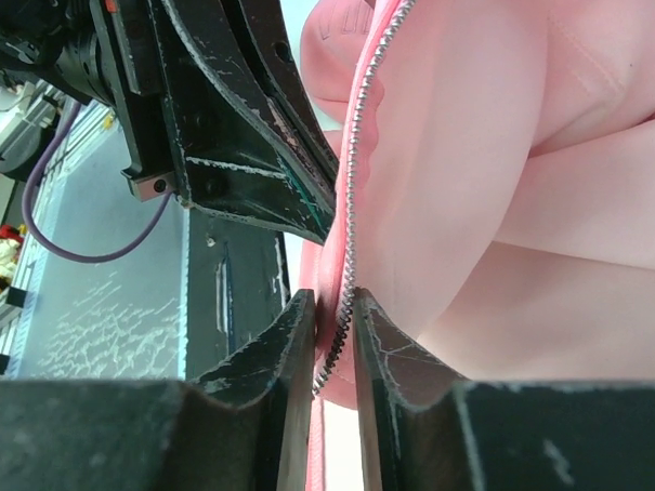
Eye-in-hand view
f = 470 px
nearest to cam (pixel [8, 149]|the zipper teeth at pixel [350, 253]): zipper teeth at pixel [350, 253]
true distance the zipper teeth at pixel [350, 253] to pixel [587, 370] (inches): 5.9
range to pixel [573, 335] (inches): 8.8
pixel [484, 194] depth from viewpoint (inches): 7.7
